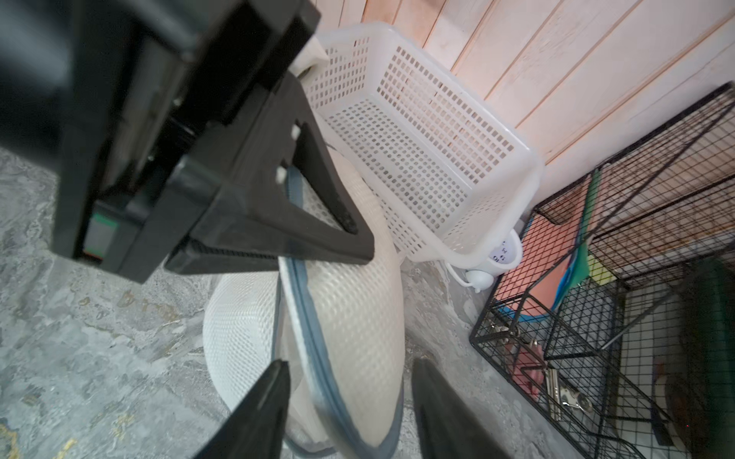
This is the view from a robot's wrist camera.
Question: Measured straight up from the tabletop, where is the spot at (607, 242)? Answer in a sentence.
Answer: It's 4.1cm up.

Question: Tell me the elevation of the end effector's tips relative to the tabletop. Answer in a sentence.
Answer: The tips are 20.5cm up.

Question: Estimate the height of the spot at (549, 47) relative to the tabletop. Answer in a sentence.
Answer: Its height is 18.8cm.

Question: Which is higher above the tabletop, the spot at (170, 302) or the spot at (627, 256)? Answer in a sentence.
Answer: It's the spot at (627, 256).

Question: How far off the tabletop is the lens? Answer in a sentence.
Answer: The camera is at 30.9cm.

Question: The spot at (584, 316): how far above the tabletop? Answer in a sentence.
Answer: It's 0.0cm up.

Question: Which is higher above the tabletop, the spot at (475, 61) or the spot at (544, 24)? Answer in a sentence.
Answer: It's the spot at (544, 24).

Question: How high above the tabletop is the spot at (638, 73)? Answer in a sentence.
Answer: Its height is 21.6cm.

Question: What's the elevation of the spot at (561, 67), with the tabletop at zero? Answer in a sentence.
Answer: It's 17.9cm up.

